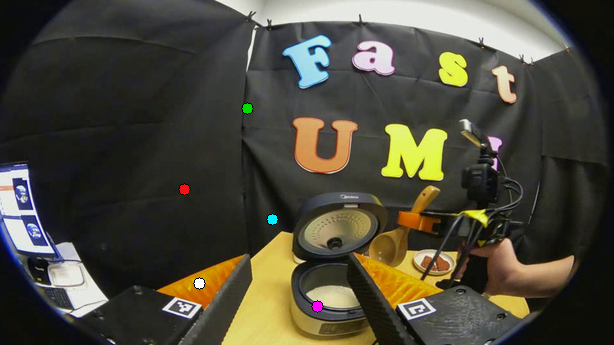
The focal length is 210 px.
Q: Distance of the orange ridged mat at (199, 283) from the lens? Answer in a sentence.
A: Seen from the camera, the orange ridged mat at (199, 283) lies at a depth of 9.1 cm.
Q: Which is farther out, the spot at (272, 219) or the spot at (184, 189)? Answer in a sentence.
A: Of the spot at (272, 219) and the spot at (184, 189), the one farther from the camera is the spot at (272, 219).
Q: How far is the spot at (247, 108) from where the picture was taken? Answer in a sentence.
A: Along the camera's viewing axis, the spot at (247, 108) is 99.6 cm out.
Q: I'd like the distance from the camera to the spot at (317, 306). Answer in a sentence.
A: The estimated depth of the spot at (317, 306) from the camera is 33.1 cm.
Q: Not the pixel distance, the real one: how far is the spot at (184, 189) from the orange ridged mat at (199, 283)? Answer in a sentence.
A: A string stretched from the spot at (184, 189) to the orange ridged mat at (199, 283) would measure 83.2 cm.
